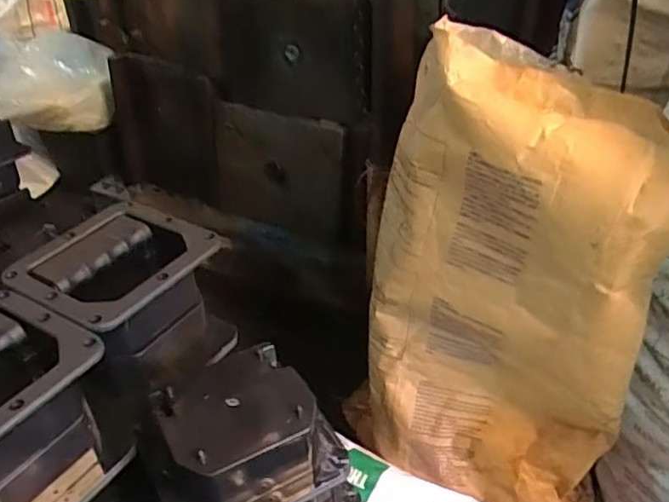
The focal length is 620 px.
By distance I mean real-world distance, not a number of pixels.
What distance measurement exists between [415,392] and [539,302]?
0.239m

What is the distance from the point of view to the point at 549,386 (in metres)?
0.770

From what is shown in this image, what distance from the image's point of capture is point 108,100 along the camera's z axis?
1.702m

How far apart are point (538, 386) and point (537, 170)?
0.954 feet

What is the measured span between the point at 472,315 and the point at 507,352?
6.4 centimetres

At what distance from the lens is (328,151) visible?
1318 mm

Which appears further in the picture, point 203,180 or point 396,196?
point 203,180

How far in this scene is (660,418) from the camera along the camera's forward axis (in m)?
0.756

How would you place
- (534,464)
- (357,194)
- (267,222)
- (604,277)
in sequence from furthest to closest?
(267,222) → (357,194) → (534,464) → (604,277)

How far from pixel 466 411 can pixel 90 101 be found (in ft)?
4.235

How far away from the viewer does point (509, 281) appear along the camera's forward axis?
2.381 ft

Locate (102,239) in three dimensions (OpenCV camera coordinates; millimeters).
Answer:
(-218, -11, 576)

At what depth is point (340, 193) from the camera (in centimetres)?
141.1

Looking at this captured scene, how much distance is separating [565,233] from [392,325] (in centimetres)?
27.9

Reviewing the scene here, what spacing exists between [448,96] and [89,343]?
461mm

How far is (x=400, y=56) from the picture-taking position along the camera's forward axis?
1.098 m

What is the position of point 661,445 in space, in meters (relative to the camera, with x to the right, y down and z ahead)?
(0.400, 0.238, 0.764)

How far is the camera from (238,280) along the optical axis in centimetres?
135.2

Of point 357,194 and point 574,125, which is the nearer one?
point 574,125

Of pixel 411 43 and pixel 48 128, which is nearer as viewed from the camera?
pixel 411 43

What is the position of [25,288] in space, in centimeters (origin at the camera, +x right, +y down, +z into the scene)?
(-26.0, 3.2, 51.4)

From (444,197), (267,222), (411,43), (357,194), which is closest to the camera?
(444,197)

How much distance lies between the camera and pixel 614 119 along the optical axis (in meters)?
0.655
